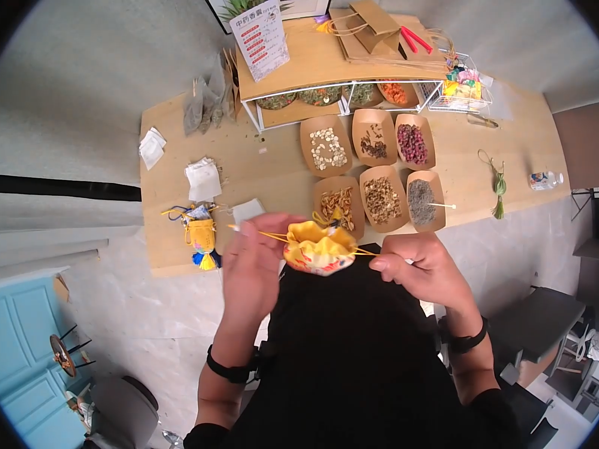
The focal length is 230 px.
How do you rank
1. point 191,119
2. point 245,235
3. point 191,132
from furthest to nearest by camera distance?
point 191,132, point 191,119, point 245,235

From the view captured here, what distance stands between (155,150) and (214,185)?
0.27 meters

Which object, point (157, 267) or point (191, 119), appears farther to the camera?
point (157, 267)

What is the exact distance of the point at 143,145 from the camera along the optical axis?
61.0 cm

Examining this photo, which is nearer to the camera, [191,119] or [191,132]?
[191,119]

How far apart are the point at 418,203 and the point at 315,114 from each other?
0.37 meters

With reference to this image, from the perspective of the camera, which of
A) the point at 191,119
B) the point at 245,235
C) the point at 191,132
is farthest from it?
the point at 191,132

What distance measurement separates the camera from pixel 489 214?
597 millimetres

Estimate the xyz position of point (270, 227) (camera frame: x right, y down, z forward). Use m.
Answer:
(-0.029, 0.003, 0.229)

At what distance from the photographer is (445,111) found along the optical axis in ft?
1.95

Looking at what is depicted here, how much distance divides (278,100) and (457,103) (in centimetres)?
58.7

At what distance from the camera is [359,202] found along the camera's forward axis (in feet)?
1.90

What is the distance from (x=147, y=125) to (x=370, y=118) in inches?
28.94

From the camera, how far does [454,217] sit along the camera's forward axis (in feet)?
1.96

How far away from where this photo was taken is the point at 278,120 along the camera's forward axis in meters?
0.58

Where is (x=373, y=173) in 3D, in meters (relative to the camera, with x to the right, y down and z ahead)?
(0.201, -0.138, 0.591)

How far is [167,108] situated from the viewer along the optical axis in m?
0.62

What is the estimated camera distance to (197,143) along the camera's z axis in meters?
0.62

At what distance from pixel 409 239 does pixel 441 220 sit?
1.510 feet

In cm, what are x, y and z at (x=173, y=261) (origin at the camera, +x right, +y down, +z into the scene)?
(-38.9, 11.1, 62.8)

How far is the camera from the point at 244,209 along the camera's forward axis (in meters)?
0.60

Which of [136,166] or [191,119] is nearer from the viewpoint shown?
[191,119]

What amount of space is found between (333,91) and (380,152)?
21.8cm
